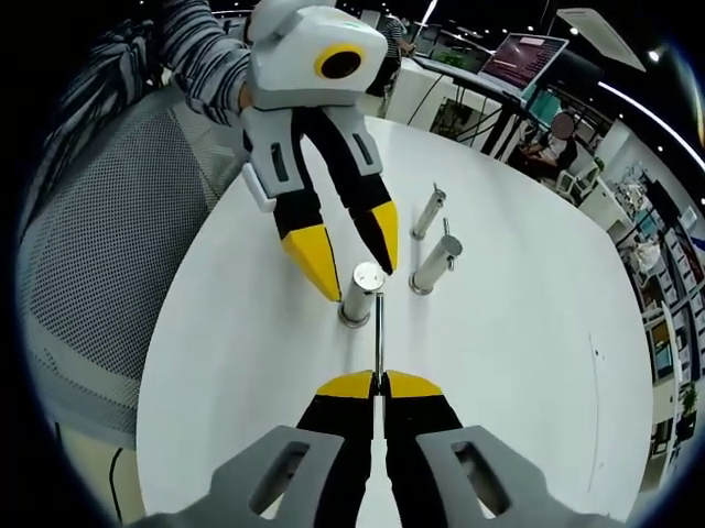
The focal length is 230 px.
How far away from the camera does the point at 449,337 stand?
200mm

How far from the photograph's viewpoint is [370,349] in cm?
18.0

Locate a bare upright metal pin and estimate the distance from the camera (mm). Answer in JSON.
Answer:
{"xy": [358, 290], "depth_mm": 143}

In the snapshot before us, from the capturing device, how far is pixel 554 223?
1.287 ft

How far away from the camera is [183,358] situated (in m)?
0.136

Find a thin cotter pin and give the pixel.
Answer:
(379, 331)

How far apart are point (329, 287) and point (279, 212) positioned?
0.051 meters

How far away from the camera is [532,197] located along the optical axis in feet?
1.387

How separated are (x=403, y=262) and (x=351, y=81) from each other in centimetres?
17.2

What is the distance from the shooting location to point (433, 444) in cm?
4.8

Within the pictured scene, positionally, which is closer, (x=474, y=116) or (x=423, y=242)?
(x=423, y=242)

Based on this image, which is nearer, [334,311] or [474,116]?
[334,311]

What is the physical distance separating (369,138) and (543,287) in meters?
0.307

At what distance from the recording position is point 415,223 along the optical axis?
0.822 ft

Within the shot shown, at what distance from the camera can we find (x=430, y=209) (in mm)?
222

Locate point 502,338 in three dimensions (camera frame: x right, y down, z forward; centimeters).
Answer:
(14.4, 7.3, 20.9)

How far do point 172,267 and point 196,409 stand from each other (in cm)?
16.0

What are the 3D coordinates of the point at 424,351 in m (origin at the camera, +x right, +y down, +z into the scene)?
(0.050, 0.071, 0.188)

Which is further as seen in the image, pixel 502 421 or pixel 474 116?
pixel 474 116
